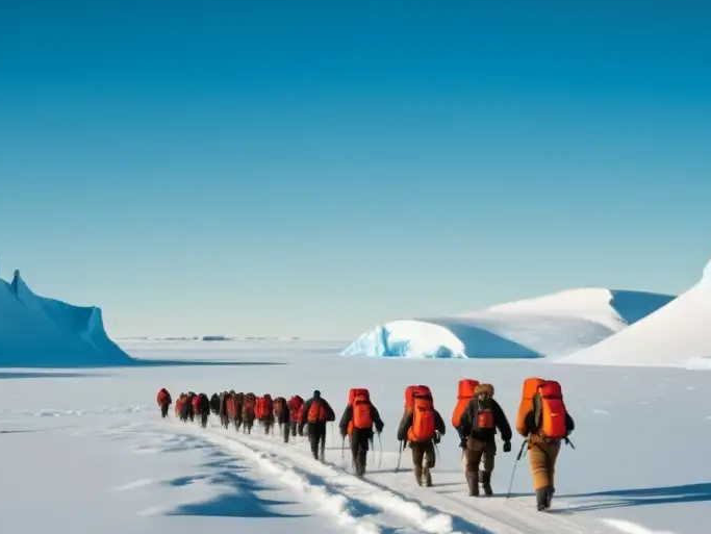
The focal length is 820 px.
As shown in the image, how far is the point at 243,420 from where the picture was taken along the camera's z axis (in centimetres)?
2277

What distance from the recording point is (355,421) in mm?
12171

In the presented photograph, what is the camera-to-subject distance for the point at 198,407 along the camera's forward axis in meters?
24.7

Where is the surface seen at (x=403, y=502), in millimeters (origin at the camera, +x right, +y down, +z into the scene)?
(517, 2552, 8800)

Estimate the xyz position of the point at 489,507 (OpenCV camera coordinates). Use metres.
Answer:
(1.47, 2.64, 8.90)

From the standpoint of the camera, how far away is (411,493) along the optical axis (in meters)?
9.96

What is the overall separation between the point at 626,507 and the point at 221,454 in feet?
26.7

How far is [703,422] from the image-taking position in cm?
2155

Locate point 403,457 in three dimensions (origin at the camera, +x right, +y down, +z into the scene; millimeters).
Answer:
(878, 3514, 14985)

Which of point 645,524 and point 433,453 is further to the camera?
point 433,453

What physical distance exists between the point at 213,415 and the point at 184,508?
76.5ft

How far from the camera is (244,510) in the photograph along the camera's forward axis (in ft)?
27.3

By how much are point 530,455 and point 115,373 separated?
241 ft

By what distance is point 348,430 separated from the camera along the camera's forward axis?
12.3m

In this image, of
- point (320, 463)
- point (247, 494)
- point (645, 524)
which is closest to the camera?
point (645, 524)

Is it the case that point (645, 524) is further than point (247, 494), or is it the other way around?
point (247, 494)

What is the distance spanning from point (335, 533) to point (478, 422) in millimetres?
3205

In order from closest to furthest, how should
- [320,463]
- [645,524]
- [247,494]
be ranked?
[645,524] → [247,494] → [320,463]

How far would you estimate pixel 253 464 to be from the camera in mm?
13469

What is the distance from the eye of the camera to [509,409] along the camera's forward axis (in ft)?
90.1

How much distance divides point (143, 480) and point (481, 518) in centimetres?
466

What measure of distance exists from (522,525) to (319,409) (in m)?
7.04
